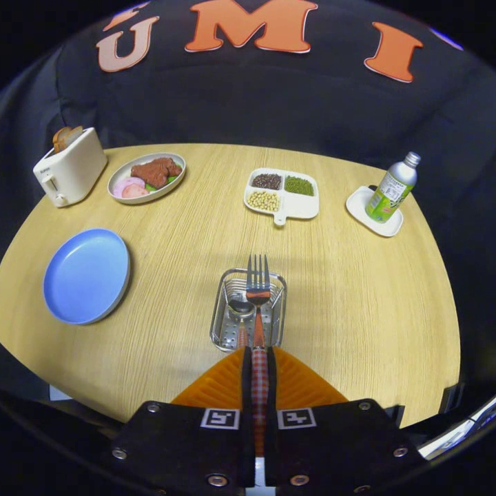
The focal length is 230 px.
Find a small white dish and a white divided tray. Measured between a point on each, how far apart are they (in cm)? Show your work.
Small white dish: pixel (387, 229), depth ≈ 41.1 cm
White divided tray: pixel (298, 205), depth ≈ 42.1 cm
Difference across the image ≈ 19.5 cm
Depth difference = 42.1 - 41.1 = 1.0 cm
Distance = √(difference across the image² + depth difference²) = √(19.5² + 1.0²) = 19.5 cm
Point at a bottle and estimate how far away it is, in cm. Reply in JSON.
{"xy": [399, 181], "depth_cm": 32.5}
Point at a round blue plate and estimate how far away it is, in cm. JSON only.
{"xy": [87, 271], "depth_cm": 31.8}
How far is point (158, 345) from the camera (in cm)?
27.8
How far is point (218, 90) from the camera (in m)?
0.466
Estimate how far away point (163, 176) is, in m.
0.438
